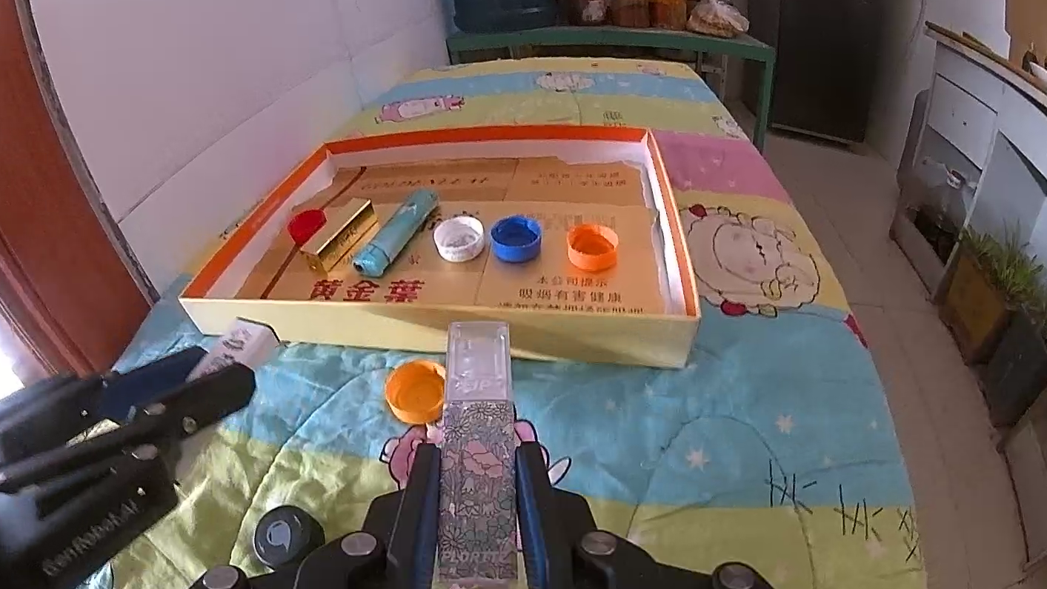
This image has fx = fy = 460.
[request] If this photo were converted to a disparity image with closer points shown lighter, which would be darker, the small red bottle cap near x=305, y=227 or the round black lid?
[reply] the small red bottle cap
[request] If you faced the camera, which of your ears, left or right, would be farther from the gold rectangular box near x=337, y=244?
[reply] left
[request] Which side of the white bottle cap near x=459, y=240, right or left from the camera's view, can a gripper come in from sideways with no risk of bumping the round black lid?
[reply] right
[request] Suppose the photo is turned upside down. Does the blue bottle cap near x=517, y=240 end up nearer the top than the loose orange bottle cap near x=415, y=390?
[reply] no
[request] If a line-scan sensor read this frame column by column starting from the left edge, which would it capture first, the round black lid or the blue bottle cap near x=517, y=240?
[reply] the round black lid
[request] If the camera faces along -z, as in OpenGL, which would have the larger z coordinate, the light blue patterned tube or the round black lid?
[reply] the round black lid
